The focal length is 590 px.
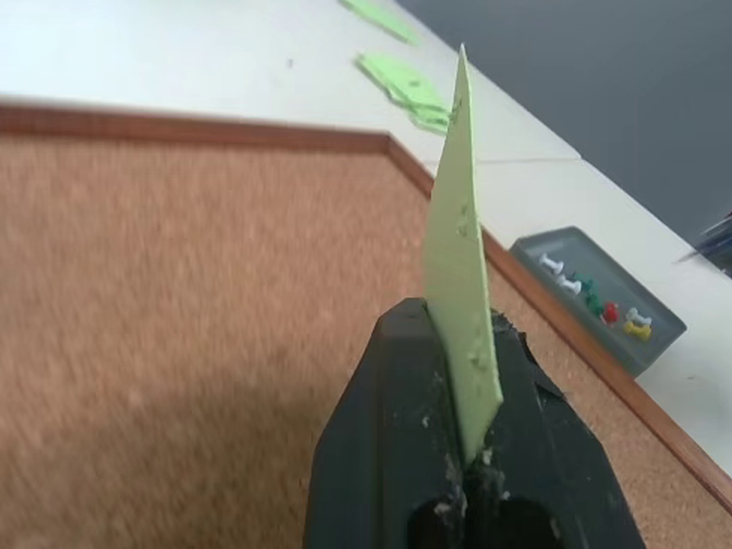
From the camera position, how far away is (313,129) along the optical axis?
27.8cm

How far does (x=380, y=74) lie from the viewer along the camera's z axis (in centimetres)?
44.0

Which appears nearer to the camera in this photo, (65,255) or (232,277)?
(65,255)

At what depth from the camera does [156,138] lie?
0.688ft

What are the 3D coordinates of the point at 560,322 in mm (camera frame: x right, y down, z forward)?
(86, 21, 259)

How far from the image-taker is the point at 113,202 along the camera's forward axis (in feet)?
0.57

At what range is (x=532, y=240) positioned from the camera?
0.32 metres

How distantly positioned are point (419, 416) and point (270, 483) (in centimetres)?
7.8

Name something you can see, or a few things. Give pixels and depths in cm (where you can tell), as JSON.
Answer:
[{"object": "green note", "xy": [458, 247]}, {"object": "grey tray", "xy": [653, 326], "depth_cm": 33.5}]

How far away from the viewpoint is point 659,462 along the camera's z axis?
21.6 centimetres

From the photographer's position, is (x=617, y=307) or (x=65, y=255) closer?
(x=65, y=255)

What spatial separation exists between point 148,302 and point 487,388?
11.2cm

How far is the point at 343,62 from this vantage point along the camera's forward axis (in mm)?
432

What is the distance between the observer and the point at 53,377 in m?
0.12

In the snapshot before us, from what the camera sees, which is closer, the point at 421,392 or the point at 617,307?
the point at 421,392

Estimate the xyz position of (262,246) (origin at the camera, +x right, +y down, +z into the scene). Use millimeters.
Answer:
(-34, -9, 194)

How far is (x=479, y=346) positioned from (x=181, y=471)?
0.268ft

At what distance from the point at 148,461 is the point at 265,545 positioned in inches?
1.15
